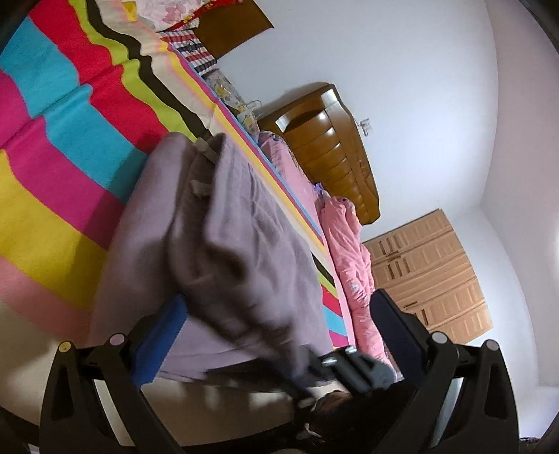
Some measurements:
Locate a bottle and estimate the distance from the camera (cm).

Bottle not visible.

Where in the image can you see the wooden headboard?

(334,149)

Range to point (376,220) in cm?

About 273.5 centimeters.

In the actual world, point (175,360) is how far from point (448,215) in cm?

About 427.5 centimeters.

